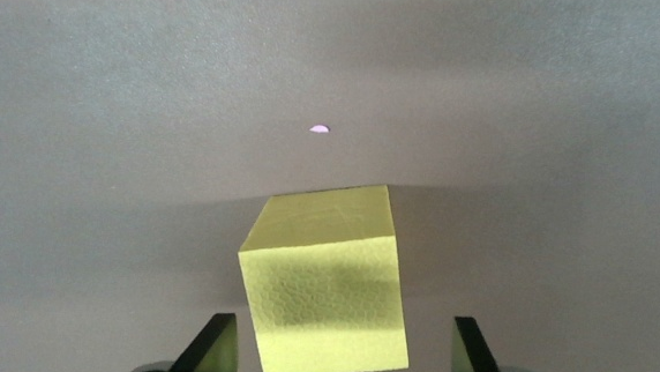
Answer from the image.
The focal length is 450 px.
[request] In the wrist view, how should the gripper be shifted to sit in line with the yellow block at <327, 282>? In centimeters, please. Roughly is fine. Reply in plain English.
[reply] 1 cm left and 2 cm up should do it.
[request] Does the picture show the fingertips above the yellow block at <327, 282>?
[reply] No.
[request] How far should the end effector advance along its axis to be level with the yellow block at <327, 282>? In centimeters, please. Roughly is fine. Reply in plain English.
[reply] 1 cm along the approach axis.
